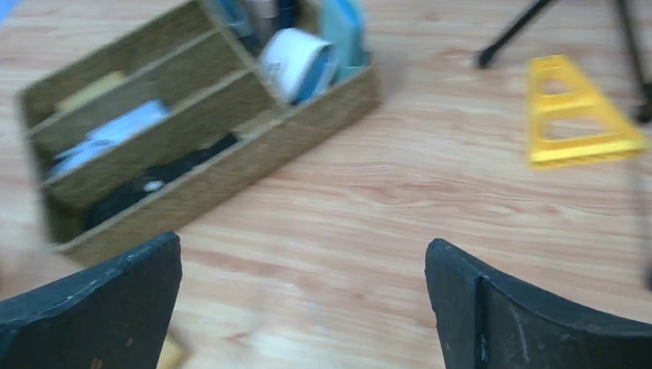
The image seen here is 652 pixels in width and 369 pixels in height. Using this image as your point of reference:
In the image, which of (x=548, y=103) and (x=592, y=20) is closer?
(x=548, y=103)

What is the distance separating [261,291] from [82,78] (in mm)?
365

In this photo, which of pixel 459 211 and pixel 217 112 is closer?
pixel 459 211

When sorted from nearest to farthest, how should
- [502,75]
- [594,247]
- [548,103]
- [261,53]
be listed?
[594,247], [548,103], [502,75], [261,53]

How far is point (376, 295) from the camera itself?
0.347 m

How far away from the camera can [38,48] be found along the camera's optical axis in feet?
2.059

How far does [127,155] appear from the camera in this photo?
41.7cm

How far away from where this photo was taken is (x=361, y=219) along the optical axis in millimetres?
385

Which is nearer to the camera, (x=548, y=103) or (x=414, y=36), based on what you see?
(x=548, y=103)

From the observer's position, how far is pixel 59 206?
16.23 inches

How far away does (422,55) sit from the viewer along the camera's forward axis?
481mm

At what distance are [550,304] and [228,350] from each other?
31.3cm

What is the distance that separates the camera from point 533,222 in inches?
14.03

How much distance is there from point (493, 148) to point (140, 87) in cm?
38.9

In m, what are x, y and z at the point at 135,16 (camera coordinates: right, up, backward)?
(-0.291, 0.256, -0.623)

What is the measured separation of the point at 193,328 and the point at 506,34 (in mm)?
406

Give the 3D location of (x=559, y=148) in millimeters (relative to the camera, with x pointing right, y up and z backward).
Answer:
(211, 33, -373)

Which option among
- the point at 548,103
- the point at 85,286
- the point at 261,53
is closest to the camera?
the point at 85,286

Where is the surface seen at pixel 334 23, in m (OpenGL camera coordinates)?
(0.008, 0.158, -0.406)

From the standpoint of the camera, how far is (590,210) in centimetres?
35.4

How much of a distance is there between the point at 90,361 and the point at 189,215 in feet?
1.063

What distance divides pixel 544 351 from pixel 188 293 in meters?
0.356

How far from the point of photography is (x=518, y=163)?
389 millimetres
